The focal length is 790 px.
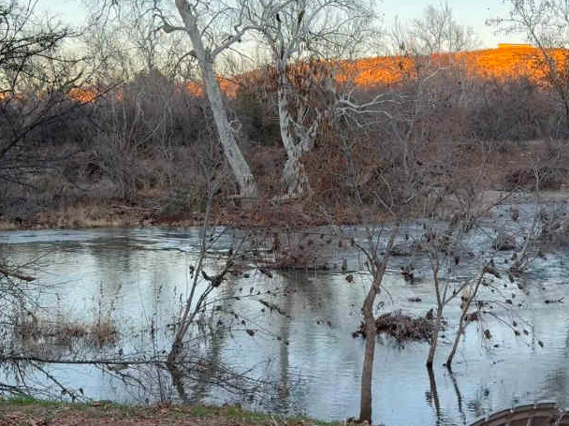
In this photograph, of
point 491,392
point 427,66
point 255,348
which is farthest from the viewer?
point 427,66

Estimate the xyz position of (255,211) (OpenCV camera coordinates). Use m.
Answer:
(-0.52, -0.03, 14.17)

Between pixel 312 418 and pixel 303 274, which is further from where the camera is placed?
pixel 303 274

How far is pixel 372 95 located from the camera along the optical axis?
29984 mm

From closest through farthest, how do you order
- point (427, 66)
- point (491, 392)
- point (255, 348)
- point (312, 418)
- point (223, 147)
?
point (312, 418)
point (491, 392)
point (255, 348)
point (223, 147)
point (427, 66)

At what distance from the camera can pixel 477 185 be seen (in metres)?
13.2

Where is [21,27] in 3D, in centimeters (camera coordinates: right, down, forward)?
(-293, -208, 917)

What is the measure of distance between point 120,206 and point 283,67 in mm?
7749

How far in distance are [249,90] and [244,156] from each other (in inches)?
174

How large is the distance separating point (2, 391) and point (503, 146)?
16.2 m

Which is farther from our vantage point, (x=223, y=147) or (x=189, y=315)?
(x=223, y=147)

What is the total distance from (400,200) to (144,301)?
19.5ft

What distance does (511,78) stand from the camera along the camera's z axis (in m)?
42.0

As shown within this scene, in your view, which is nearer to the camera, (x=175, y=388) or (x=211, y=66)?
(x=175, y=388)

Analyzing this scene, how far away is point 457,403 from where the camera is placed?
10271 mm

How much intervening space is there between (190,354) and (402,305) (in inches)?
189

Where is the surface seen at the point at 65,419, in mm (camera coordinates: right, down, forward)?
(-1984, 1888, 7306)

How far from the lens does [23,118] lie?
9498 mm

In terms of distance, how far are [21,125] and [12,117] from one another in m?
0.14

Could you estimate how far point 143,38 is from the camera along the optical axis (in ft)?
93.8

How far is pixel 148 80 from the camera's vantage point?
1338 inches

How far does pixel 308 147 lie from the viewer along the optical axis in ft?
63.9

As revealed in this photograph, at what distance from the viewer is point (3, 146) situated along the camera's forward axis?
9515 millimetres
